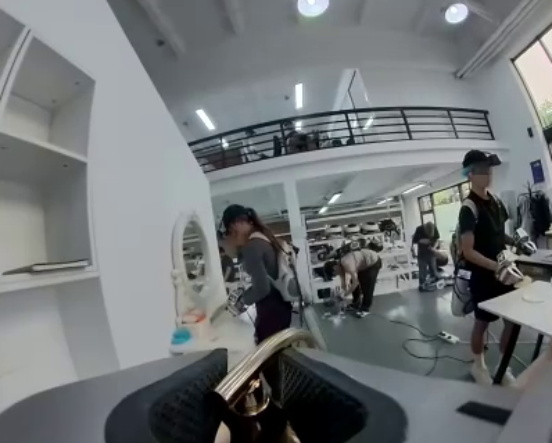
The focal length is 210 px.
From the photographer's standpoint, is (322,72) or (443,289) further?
(322,72)

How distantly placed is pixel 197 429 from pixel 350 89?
6060 millimetres

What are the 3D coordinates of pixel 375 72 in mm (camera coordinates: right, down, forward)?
(2406, -3568, 4368)

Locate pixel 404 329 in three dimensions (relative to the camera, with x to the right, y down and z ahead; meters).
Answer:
(1.669, 1.325, 2.268)

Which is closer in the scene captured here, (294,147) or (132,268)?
(132,268)

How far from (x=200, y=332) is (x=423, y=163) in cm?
486.7

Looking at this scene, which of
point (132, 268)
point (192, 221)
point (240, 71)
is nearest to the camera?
point (132, 268)

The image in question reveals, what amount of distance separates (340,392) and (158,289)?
1.219 meters

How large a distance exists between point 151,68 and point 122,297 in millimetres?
5215

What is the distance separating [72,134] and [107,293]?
20.22 inches

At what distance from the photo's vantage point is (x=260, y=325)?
1.224 m

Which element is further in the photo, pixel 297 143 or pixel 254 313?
pixel 297 143

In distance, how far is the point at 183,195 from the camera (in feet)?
5.259

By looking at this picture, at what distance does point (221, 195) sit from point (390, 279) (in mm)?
3823

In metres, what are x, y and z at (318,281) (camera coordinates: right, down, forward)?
(0.796, 1.090, 3.748)

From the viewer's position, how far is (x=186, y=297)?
1.242 metres

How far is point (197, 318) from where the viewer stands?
3.741ft

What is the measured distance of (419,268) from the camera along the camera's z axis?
389.9cm

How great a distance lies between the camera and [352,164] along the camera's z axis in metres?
3.956

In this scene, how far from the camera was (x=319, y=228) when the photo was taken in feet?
13.642

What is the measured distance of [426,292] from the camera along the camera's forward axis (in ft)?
11.250

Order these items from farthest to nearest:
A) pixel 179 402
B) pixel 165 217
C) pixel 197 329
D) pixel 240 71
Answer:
pixel 240 71
pixel 165 217
pixel 197 329
pixel 179 402

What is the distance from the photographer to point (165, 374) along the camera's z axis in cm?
6.5
